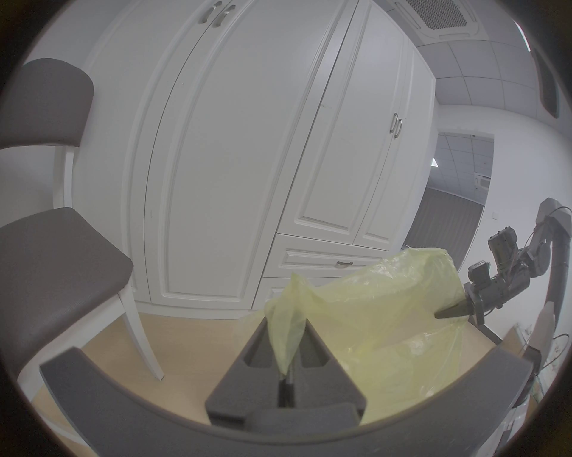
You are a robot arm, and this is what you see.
How far is the spot at (x=245, y=102) located from the spot at (x=179, y=257) (metres)? Format: JSON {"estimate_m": 0.482}
Check: the spot at (x=195, y=229) nearer than 0.2 m to camera? Format: JSON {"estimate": false}
what depth is the spot at (x=180, y=220) at
(Unit: metres) Format: JSON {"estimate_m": 0.379}
Give me the depth of the spot at (x=245, y=102). (Unit: metres) Format: JSON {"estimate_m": 0.325}
Give me the range from the camera to the spot at (x=332, y=154). (Unit: metres) Format: JSON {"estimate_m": 0.478}
In the actual world, the spot at (x=243, y=206) is how far from the spot at (x=332, y=154) (metres)? Format: JSON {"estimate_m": 0.341}
Would the spot at (x=198, y=319) be more than 1 m from the camera in this shot? Format: JSON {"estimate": false}
